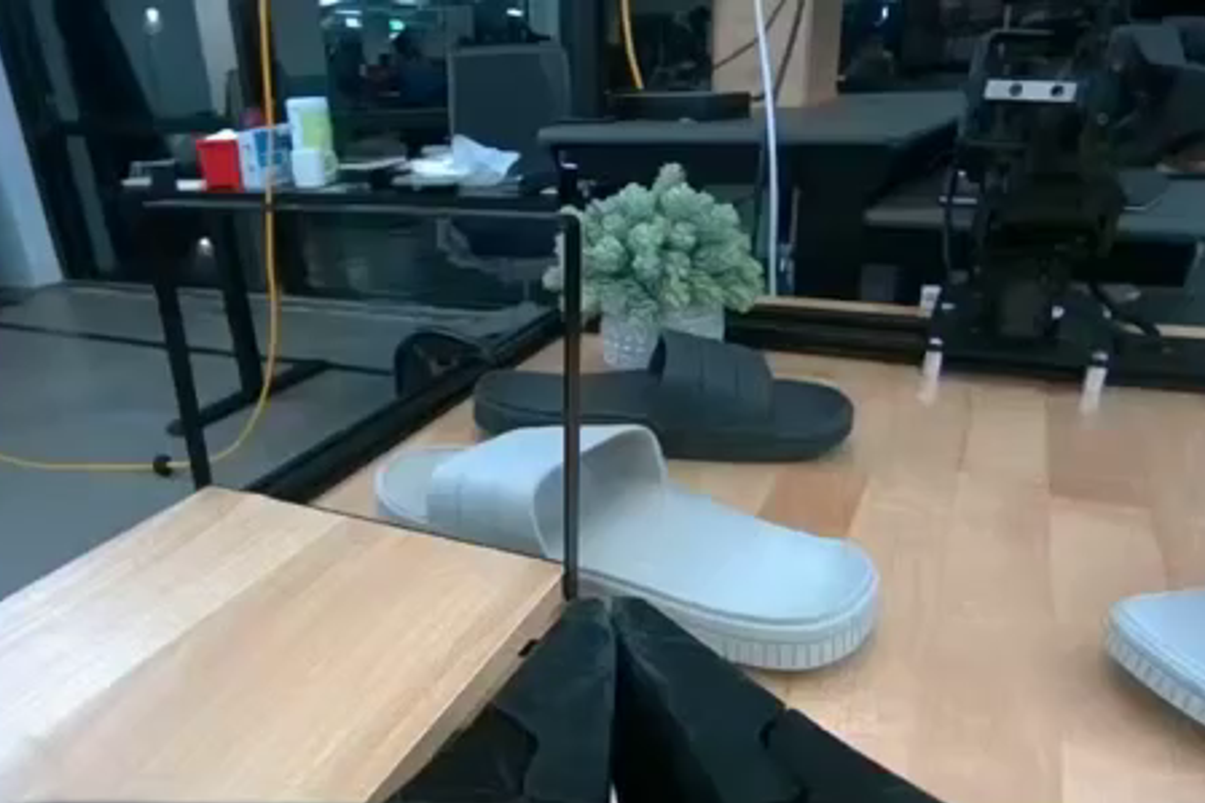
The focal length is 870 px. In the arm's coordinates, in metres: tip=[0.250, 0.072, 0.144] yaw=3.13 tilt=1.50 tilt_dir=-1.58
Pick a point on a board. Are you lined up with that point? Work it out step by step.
Board: pixel (116, 672)
Where the gripper would land if it went straight down: below the picture
Offset right in the picture ≈ -0.154 m
Offset up in the picture ≈ 0.155 m
Picture right, in the arm's axes = (cos(yaw), sin(yaw)) = (cos(3.13), sin(3.13)) = (-1.000, 0.012)
Picture up, in the arm's axes = (-sin(yaw), cos(yaw)) = (-0.012, -1.000)
Move = offset right × picture right + offset up × picture up = -0.154 × (-1.000, 0.012) + 0.155 × (-0.012, -1.000) = (0.152, -0.157) m
Target = tip + move = (0.250, 0.072) + (0.152, -0.157) = (0.402, -0.085) m
Distance to move = √(0.152² + (-0.157)²) = 0.219 m
Lined up (within 0.02 m)? 0.219 ≥ 0.02, so no
